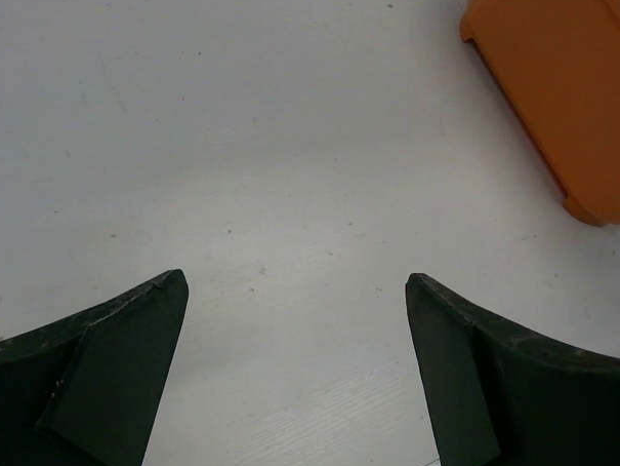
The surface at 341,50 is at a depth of 44.6 centimetres.
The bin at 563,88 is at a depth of 41.7 centimetres.
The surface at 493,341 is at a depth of 8.2 centimetres.
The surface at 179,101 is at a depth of 37.4 centimetres.
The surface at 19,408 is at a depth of 6.6 centimetres.
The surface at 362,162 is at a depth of 41.0 centimetres.
